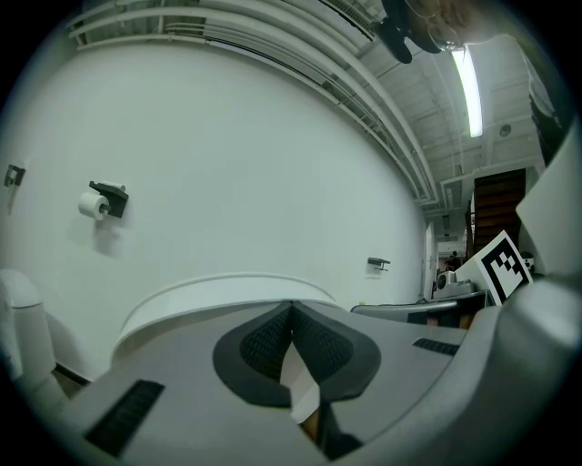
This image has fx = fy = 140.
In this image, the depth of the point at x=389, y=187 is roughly 1.51 m.
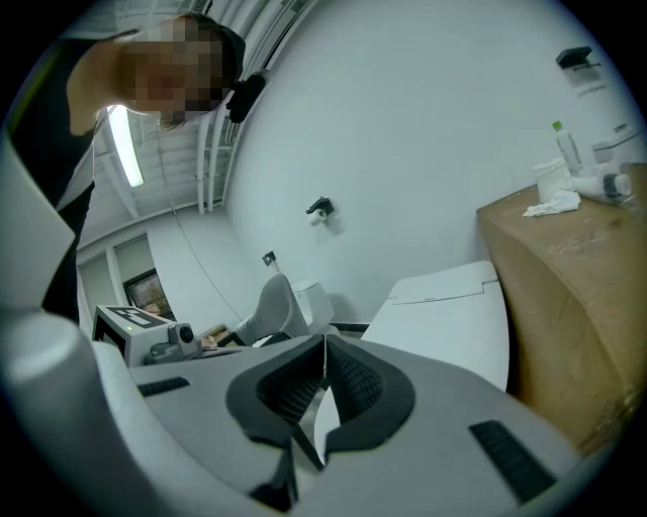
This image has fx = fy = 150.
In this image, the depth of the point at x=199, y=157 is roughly 1.32 m.
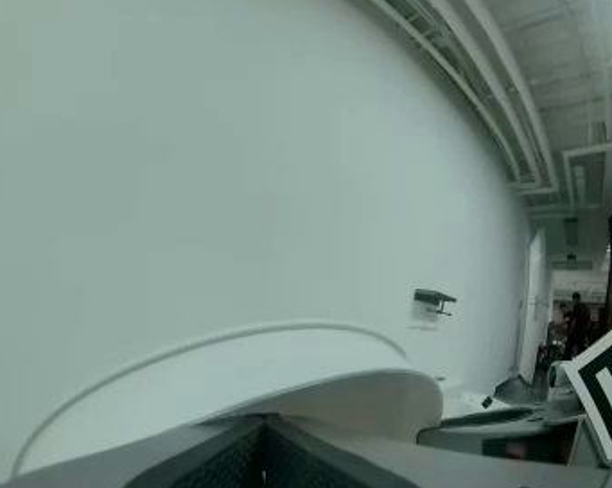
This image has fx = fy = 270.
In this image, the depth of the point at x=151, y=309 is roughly 0.53 m.
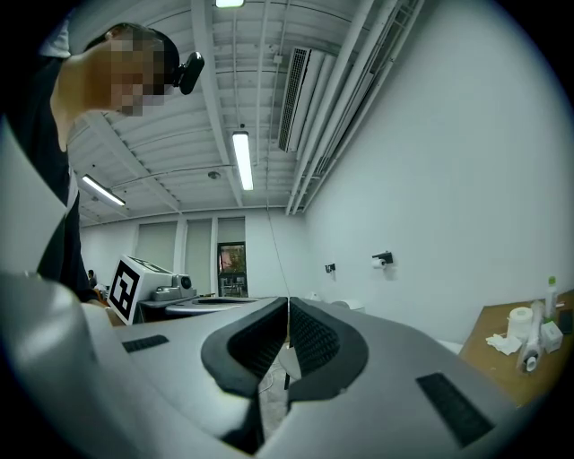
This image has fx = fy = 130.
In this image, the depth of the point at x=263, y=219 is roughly 3.34 m.
